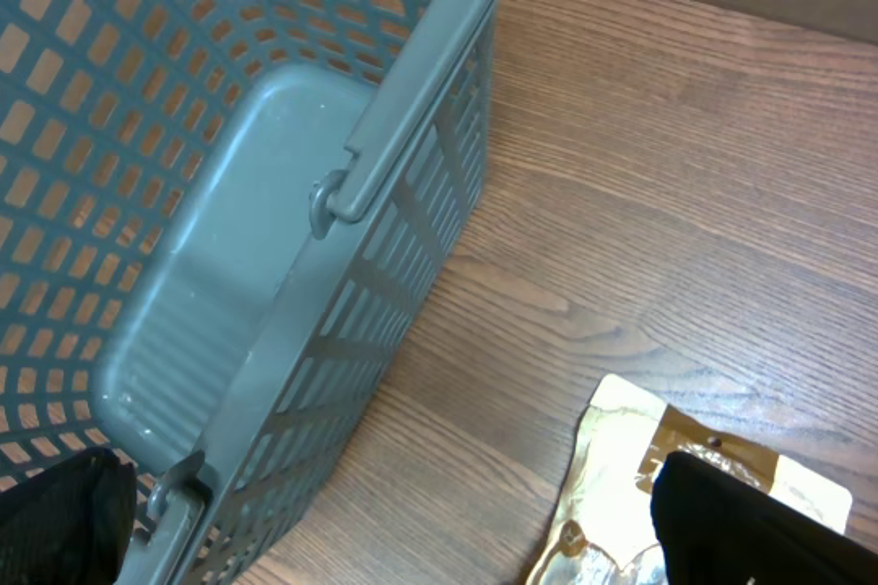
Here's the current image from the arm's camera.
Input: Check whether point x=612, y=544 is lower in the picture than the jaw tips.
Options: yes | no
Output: yes
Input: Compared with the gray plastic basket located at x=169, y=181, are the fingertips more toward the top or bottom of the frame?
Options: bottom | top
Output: bottom
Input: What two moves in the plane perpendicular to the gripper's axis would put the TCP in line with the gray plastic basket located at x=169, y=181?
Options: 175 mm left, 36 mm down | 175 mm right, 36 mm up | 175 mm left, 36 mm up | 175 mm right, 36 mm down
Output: 175 mm left, 36 mm down
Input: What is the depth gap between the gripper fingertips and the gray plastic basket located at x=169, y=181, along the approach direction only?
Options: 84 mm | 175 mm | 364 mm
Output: 364 mm
